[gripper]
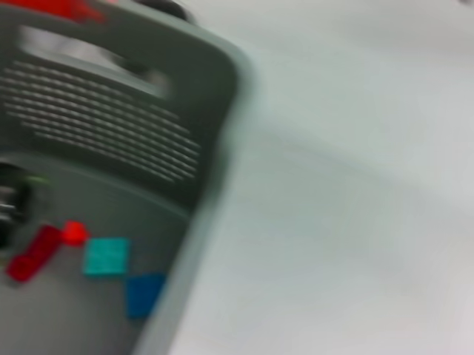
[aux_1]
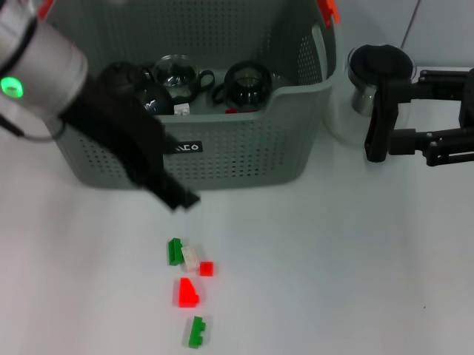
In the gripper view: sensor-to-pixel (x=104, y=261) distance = 36.9 cm.
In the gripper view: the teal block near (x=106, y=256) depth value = 37.1 cm.
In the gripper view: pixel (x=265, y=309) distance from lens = 37.2 cm.
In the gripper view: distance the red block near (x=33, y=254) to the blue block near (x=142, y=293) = 9.4 cm.
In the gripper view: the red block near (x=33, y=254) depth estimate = 36.6 cm.
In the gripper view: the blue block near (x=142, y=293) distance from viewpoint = 36.0 cm.
